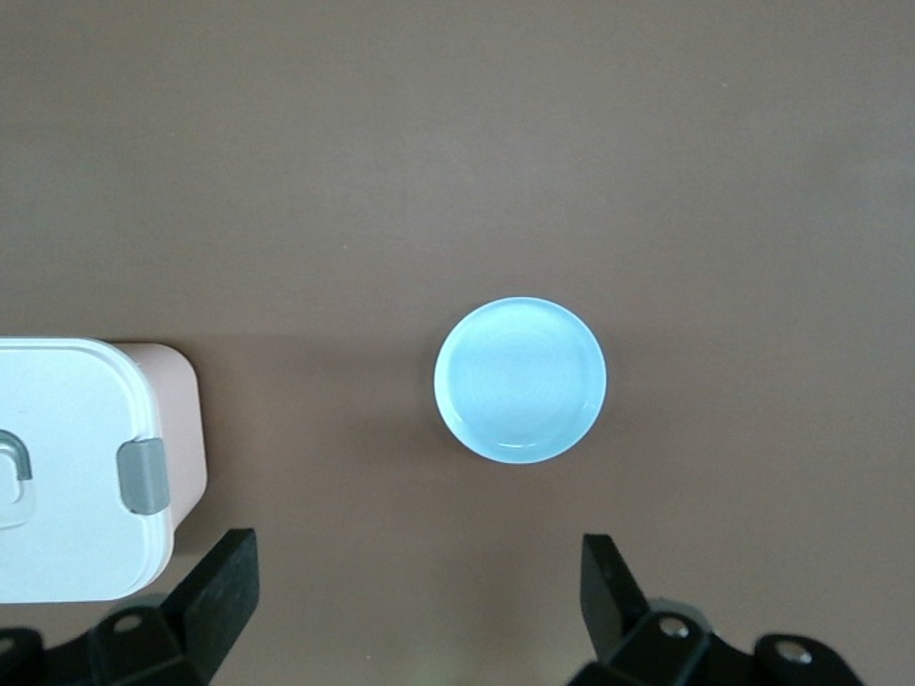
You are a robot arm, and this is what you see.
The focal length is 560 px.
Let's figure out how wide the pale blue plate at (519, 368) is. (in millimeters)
186

